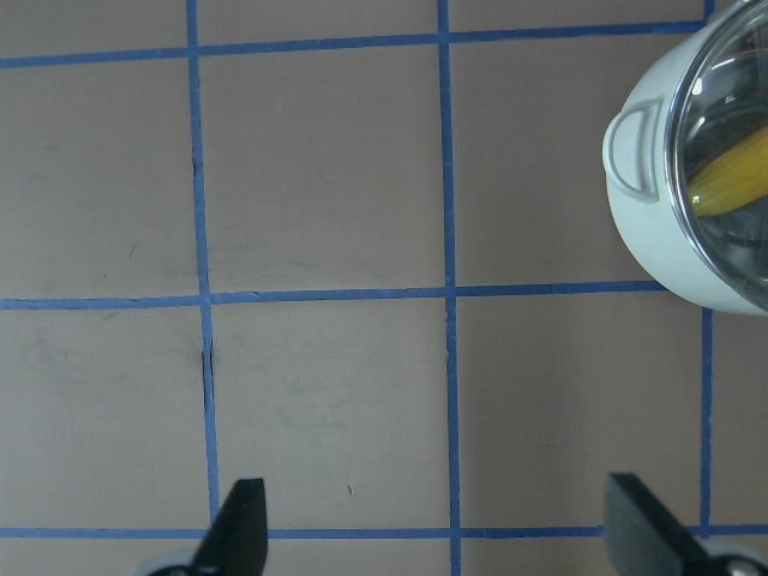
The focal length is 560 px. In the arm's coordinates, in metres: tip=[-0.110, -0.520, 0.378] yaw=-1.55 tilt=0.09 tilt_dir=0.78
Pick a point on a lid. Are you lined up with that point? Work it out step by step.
Lid: pixel (718, 147)
Going straight down, the gripper lands at: (423, 332)
Offset right in the picture ≈ 0.251 m
Offset up in the picture ≈ 0.162 m
Picture right, in the arm's axes = (cos(yaw), sin(yaw)) = (cos(-1.55), sin(-1.55)) = (0.021, -1.000)
Picture up, in the arm's axes = (-sin(yaw), cos(yaw)) = (1.000, 0.021)
Move = offset right · picture right + offset up · picture up = 0.251 · (0.021, -1.000) + 0.162 · (1.000, 0.021) = (0.167, -0.248) m
New position = tip + move = (-0.110, -0.520) + (0.167, -0.248) = (0.057, -0.768) m
Length of the move = √(0.167² + (-0.248)²) = 0.299 m
Lined up (within 0.02 m)? 0.299 ≥ 0.02, so no
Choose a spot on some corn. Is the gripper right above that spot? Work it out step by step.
Corn: pixel (735, 179)
Going straight down, the gripper lands at: (423, 332)
Offset right in the picture ≈ 0.243 m
Offset up in the picture ≈ 0.128 m
Picture right, in the arm's axes = (cos(yaw), sin(yaw)) = (cos(-1.55), sin(-1.55)) = (0.021, -1.000)
Picture up, in the arm's axes = (-sin(yaw), cos(yaw)) = (1.000, 0.021)
Move = offset right · picture right + offset up · picture up = 0.243 · (0.021, -1.000) + 0.128 · (1.000, 0.021) = (0.133, -0.240) m
New position = tip + move = (-0.110, -0.520) + (0.133, -0.240) = (0.023, -0.760) m
Length of the move = √(0.133² + (-0.240)²) = 0.274 m
Lined up (within 0.02 m)? 0.274 ≥ 0.02, so no
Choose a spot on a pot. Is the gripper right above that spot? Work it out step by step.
Pot: pixel (713, 201)
Going straight down, the gripper lands at: (423, 332)
Offset right in the picture ≈ 0.226 m
Offset up in the picture ≈ 0.112 m
Picture right, in the arm's axes = (cos(yaw), sin(yaw)) = (cos(-1.55), sin(-1.55)) = (0.021, -1.000)
Picture up, in the arm's axes = (-sin(yaw), cos(yaw)) = (1.000, 0.021)
Move = offset right · picture right + offset up · picture up = 0.226 · (0.021, -1.000) + 0.112 · (1.000, 0.021) = (0.117, -0.224) m
New position = tip + move = (-0.110, -0.520) + (0.117, -0.224) = (0.007, -0.744) m
Length of the move = √(0.117² + (-0.224)²) = 0.253 m
Lined up (within 0.02 m)? 0.253 ≥ 0.02, so no
